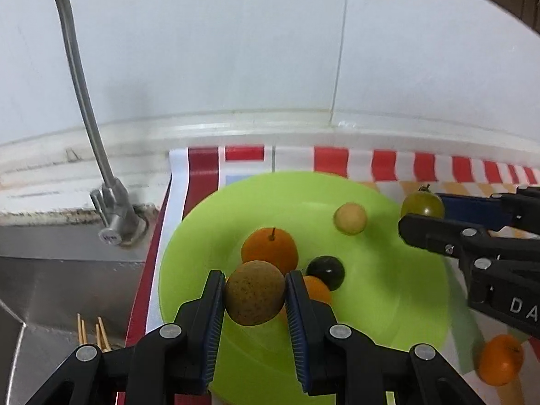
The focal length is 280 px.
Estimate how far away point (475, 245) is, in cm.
8.9
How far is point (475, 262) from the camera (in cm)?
8.6
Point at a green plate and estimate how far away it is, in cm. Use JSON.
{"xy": [394, 292], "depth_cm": 19.1}
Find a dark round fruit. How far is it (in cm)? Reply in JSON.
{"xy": [327, 269], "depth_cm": 18.5}
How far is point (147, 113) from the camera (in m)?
0.277
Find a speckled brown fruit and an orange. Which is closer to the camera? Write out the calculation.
Speckled brown fruit: at (253, 292), depth ≈ 10.6 cm
Orange: at (269, 244), depth ≈ 18.5 cm
Depths: 10.6 < 18.5
Closer: speckled brown fruit
